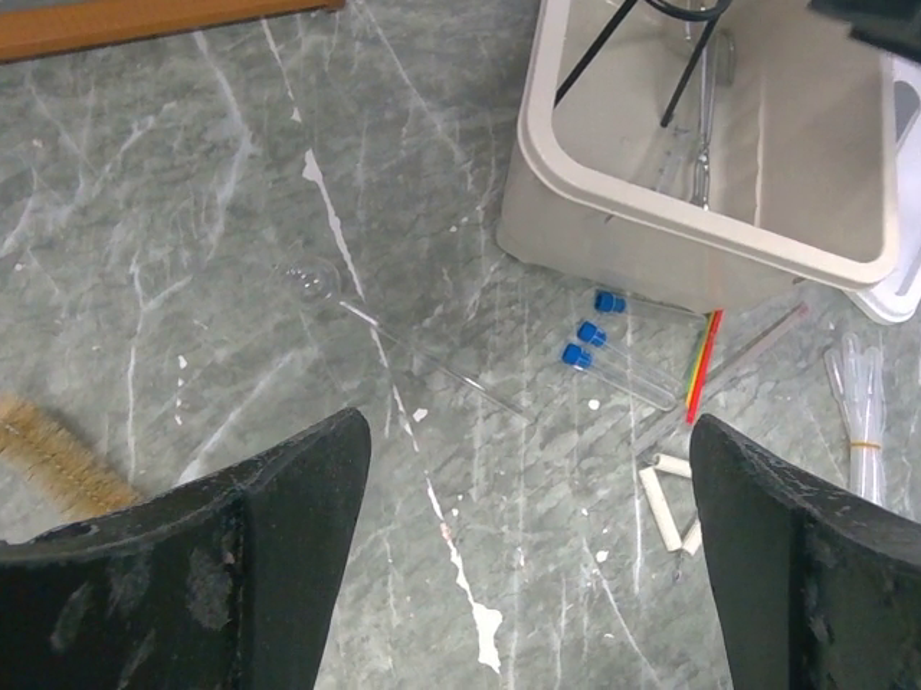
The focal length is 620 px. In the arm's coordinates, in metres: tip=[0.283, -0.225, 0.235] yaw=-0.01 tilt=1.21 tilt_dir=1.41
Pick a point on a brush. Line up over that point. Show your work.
Brush: pixel (19, 434)
Where the gripper would land: (399, 485)
Gap right in the picture ~ -0.174 m
Gap up in the picture ~ 0.015 m
Picture right, in the arm's axes = (cos(yaw), sin(yaw)) = (cos(-0.01), sin(-0.01)) = (1.000, -0.010)
Picture up, in the arm's axes = (-sin(yaw), cos(yaw)) = (0.010, 1.000)
Move = gap right * picture right + gap up * picture up = -0.174 * (1.000, -0.010) + 0.015 * (0.010, 1.000) = (-0.174, 0.017) m
Goal = tip + move = (0.283, -0.225) + (-0.174, 0.017) = (0.109, -0.208) m
Distance to move = sqrt((-0.174)**2 + 0.017**2) = 0.175 m
Lined up already (within 0.02 m)? 0.175 >= 0.02, so no
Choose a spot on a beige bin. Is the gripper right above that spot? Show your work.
Beige bin: pixel (803, 216)
Where the gripper would land: (399, 485)
Gap right in the picture ~ 0.222 m
Gap up in the picture ~ 0.166 m
Picture right, in the arm's axes = (cos(yaw), sin(yaw)) = (cos(-0.01), sin(-0.01)) = (1.000, -0.010)
Picture up, in the arm's axes = (-sin(yaw), cos(yaw)) = (0.010, 1.000)
Move = gap right * picture right + gap up * picture up = 0.222 * (1.000, -0.010) + 0.166 * (0.010, 1.000) = (0.224, 0.164) m
Goal = tip + move = (0.283, -0.225) + (0.224, 0.164) = (0.507, -0.061) m
Distance to move = sqrt(0.224**2 + 0.164**2) = 0.278 m
Lined up (within 0.02 m)? 0.278 >= 0.02, so no
